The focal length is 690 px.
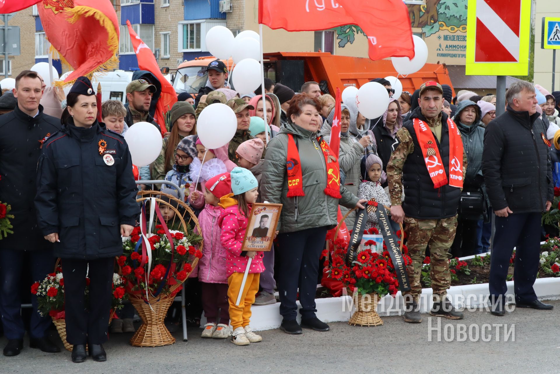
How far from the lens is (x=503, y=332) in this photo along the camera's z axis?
6.47 meters

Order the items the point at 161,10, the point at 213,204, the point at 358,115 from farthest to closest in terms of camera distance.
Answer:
the point at 161,10
the point at 358,115
the point at 213,204

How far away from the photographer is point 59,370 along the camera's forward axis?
5285 mm

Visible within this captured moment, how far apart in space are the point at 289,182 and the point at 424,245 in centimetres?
155

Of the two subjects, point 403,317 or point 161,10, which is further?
point 161,10

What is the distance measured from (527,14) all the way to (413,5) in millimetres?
30349

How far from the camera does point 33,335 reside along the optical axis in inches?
228

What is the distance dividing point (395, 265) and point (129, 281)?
2531 millimetres

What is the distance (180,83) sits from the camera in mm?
18844

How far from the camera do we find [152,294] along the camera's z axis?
5.82 meters

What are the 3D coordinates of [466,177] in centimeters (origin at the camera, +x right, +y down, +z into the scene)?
(246, -13, 915)

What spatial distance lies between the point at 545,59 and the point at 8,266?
30852 millimetres

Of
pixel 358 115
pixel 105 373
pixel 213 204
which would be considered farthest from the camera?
pixel 358 115

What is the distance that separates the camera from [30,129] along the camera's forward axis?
5742 millimetres

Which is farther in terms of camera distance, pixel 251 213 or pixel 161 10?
pixel 161 10

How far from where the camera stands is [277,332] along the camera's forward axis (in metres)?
6.45

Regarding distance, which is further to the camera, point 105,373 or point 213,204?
point 213,204

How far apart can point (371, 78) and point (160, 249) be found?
48.9 ft

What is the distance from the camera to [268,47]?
102ft

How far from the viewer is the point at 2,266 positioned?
5.75m

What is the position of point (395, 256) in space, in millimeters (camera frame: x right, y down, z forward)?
(1118, 668, 6711)

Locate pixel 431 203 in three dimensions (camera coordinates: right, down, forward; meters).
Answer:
(1.47, 0.16, 6.71)

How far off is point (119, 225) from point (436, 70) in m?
17.7
